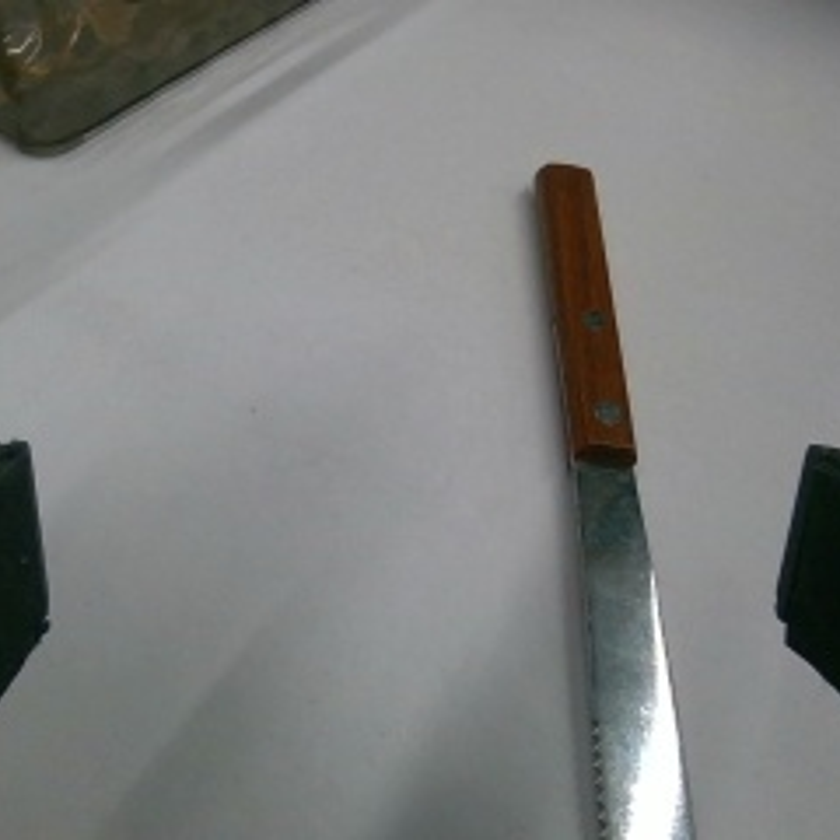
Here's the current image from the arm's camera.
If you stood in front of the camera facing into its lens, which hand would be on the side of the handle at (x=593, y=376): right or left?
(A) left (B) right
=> (A)
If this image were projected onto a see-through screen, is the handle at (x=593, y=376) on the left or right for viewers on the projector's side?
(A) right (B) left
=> (A)
